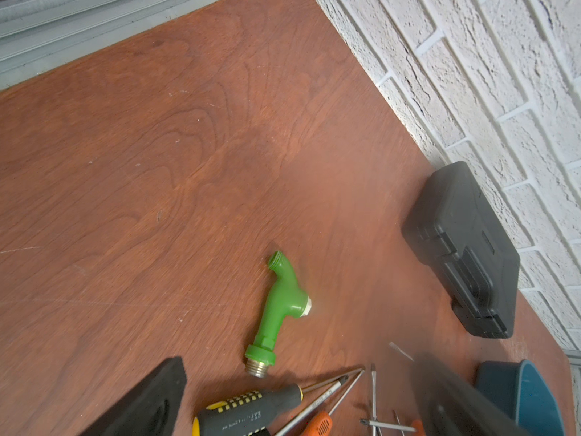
Operator: For the spot at pixel x=423, y=200 and the spot at pixel x=106, y=388, whose distance to the camera is larger?
Options: the spot at pixel x=423, y=200 | the spot at pixel x=106, y=388
Robot: the spot at pixel x=423, y=200
Operator: Of the spot at pixel x=161, y=200 and the spot at pixel x=559, y=362, which one is farther from the camera?
Options: the spot at pixel x=161, y=200 | the spot at pixel x=559, y=362
Robot: the spot at pixel x=559, y=362
Operator: Using depth, how far is the spot at pixel x=559, y=362 from the spot at pixel x=490, y=211?
Options: 893mm | 536mm
Robot: 536mm
Operator: The spot at pixel x=490, y=211 closer than 300mm to the lens?
Options: Yes | No
Robot: No
Operator: From the spot at pixel x=153, y=297, how far is the spot at pixel x=106, y=388?
Options: 61mm | 13mm | 28mm
Robot: 61mm
